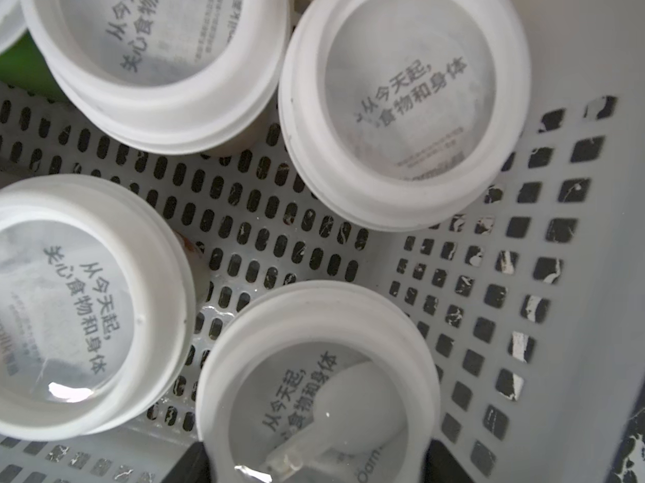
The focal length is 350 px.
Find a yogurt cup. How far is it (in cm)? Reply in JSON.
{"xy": [406, 76], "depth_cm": 10.1}
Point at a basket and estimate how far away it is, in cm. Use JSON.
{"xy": [533, 288], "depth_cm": 9.5}
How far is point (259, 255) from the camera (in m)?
0.175
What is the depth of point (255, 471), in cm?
9.6
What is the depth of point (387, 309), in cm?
9.6
